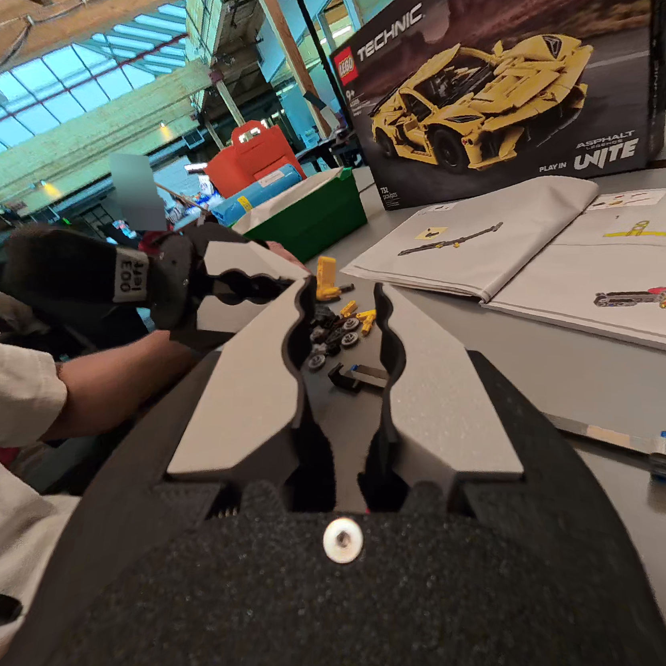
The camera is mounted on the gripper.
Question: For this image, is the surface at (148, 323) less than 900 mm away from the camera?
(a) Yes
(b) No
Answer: (b) No

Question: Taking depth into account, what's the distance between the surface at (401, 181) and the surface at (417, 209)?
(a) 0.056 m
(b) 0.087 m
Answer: (a) 0.056 m

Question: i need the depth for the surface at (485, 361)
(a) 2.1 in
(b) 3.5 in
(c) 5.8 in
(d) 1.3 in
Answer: (b) 3.5 in

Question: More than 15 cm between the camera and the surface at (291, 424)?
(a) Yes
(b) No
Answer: (b) No

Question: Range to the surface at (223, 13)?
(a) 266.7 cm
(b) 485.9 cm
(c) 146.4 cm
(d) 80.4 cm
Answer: (b) 485.9 cm

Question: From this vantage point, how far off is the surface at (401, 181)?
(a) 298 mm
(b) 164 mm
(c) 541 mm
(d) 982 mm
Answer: (c) 541 mm

